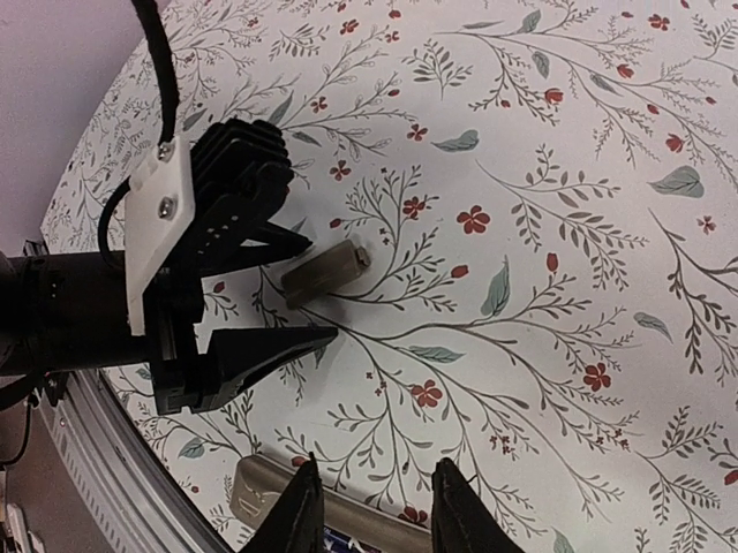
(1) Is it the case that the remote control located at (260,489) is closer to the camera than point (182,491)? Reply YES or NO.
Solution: YES
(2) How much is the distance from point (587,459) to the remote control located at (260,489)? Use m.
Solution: ~0.180 m
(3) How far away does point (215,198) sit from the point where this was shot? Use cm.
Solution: Roughly 10.8 cm.
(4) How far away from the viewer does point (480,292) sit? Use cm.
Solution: 19.8 cm or so.
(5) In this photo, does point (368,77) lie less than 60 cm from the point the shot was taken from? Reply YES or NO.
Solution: YES
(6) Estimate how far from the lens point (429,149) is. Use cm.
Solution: I'd estimate 22.6 cm.
